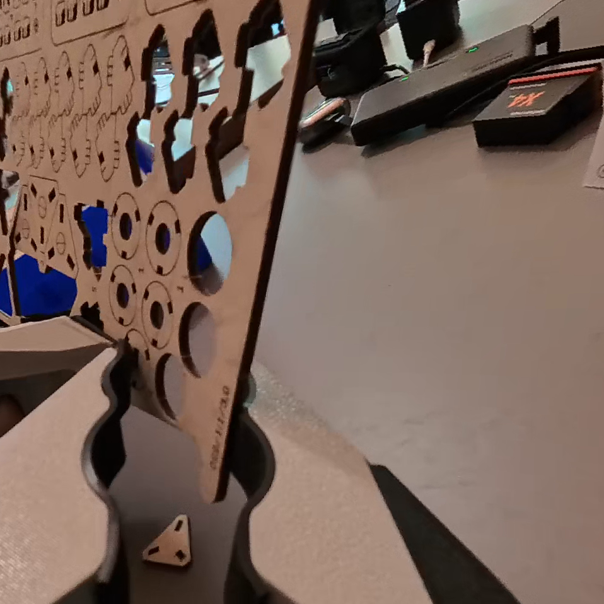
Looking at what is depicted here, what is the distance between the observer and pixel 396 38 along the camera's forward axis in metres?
0.748

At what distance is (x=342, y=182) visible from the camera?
1.558 ft

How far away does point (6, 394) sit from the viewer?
174 millimetres

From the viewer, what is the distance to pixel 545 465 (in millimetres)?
198

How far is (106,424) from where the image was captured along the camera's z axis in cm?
9.4

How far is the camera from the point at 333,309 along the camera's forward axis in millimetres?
330

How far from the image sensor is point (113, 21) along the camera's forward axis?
0.137 metres

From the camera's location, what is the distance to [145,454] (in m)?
0.288
